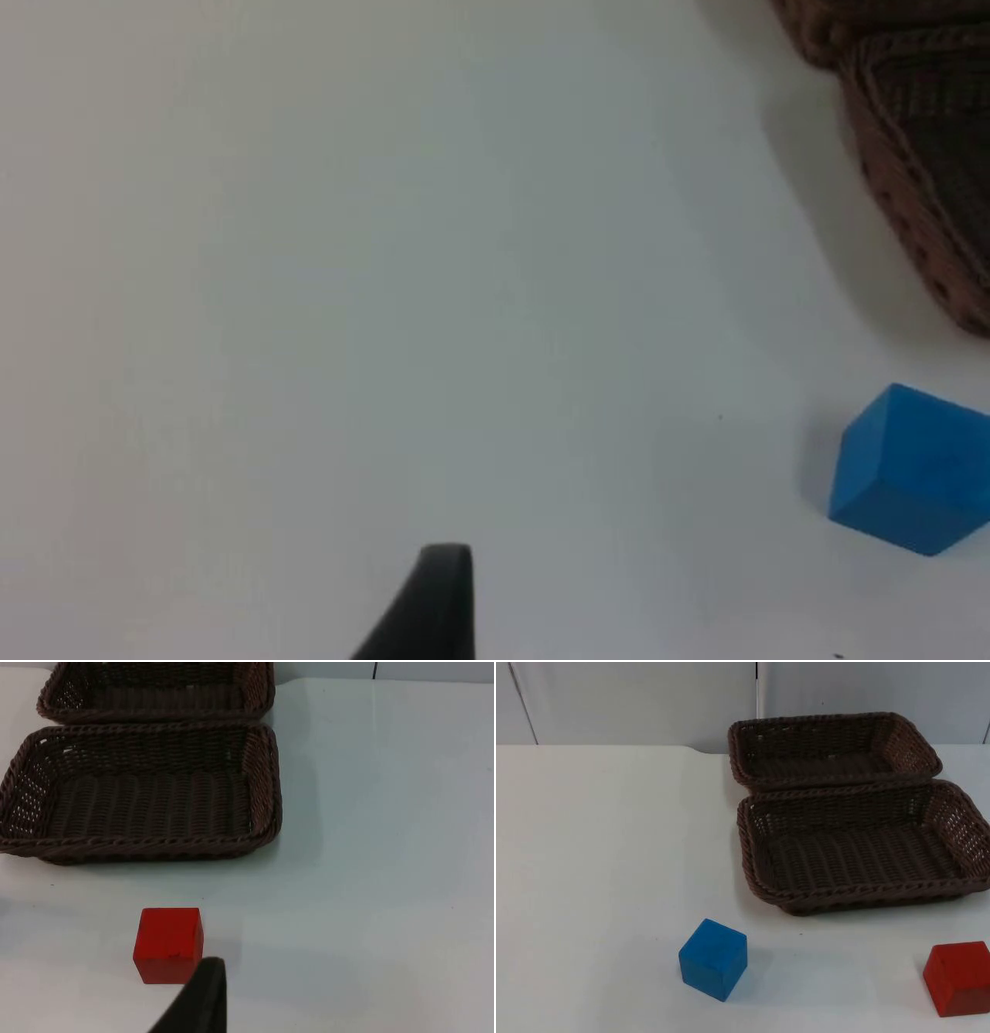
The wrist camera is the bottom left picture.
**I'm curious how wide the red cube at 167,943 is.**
5.8 cm

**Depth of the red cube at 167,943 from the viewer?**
38.3 cm

